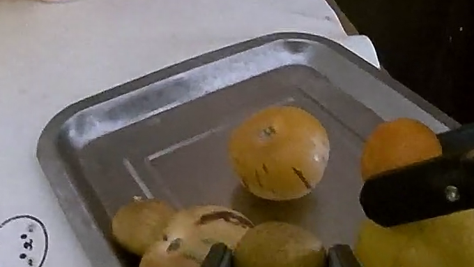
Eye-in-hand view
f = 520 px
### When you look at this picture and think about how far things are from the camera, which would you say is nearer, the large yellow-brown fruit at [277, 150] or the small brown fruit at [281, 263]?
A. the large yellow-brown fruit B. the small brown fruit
B

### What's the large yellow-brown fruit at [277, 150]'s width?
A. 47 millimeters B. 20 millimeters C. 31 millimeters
A

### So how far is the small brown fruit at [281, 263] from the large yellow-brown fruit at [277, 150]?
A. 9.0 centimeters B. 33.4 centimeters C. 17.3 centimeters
A

